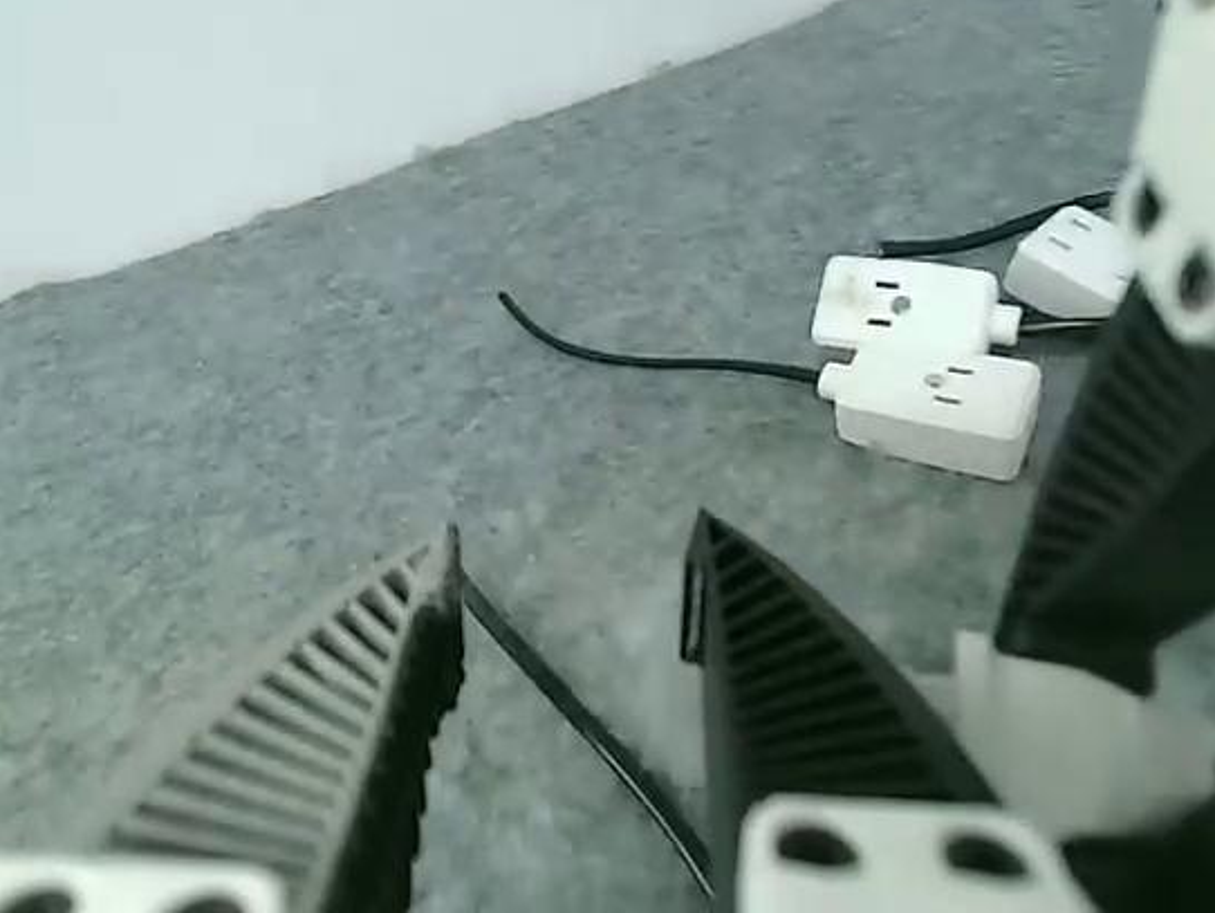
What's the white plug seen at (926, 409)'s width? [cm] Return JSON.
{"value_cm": 2.8}

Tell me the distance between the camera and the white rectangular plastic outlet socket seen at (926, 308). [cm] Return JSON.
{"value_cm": 29.0}

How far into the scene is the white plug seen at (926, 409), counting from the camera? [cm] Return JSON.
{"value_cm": 26.8}

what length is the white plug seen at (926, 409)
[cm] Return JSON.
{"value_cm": 5.6}

